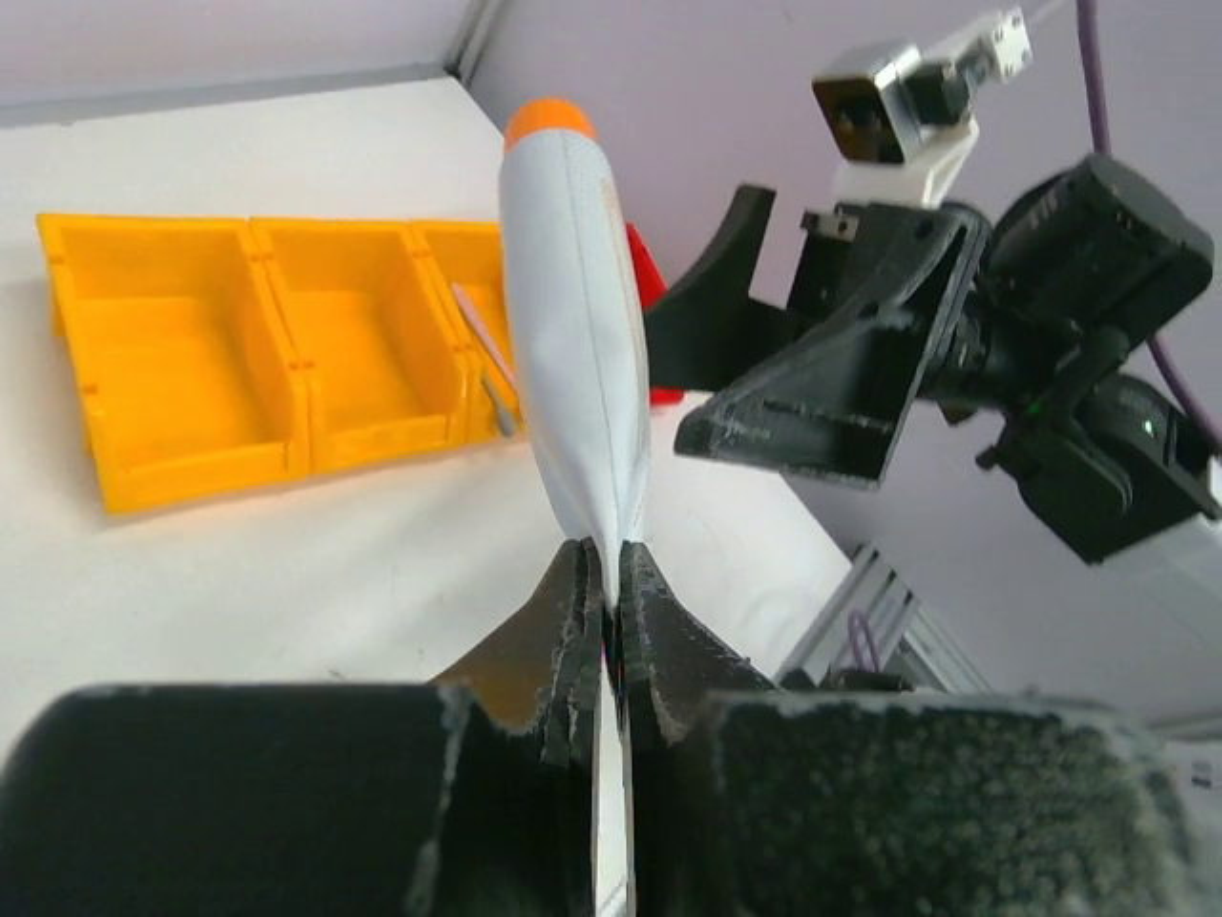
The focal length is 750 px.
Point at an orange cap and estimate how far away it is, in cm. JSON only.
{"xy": [537, 115], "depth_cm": 20.1}
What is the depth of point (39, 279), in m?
0.503
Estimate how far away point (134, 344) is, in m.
0.511
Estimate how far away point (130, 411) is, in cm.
48.9
